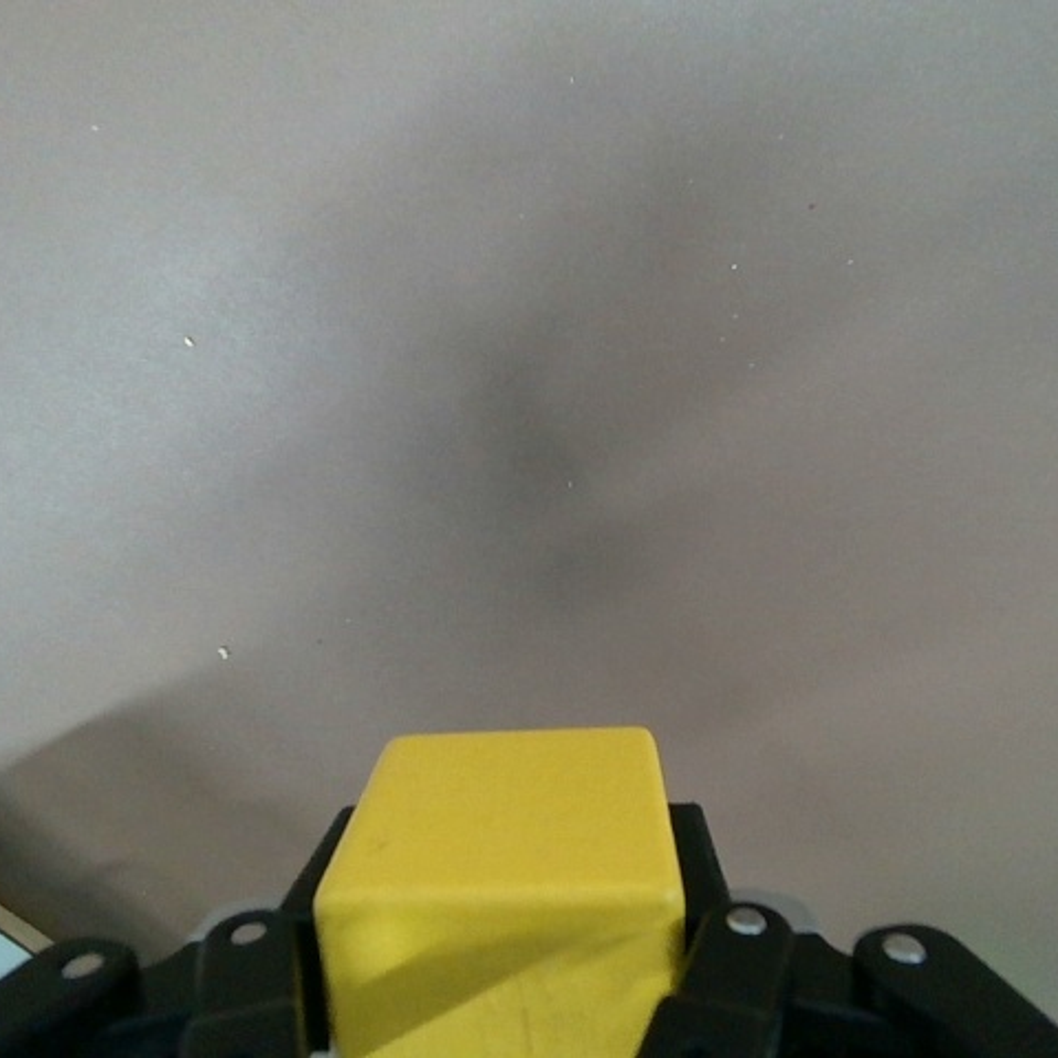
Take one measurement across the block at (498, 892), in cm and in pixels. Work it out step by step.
Physical size ≈ 5.2 cm
Opposite edges: (318, 892), (682, 892)
Size in pixels = 682 − 318 = 364 px
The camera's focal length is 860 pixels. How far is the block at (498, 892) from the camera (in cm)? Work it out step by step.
Distance from the camera = focal length × physical size ÷ size in pixels = 860 × 5.2 ÷ 364 = 12.3 cm
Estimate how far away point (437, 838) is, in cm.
13.4
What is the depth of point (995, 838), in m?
0.398
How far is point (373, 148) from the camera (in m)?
0.275
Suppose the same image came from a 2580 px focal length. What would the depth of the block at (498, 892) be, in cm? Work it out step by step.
Distance from the camera = focal length × physical size ÷ size in pixels = 2580 × 5.2 ÷ 364 = 36.9 cm
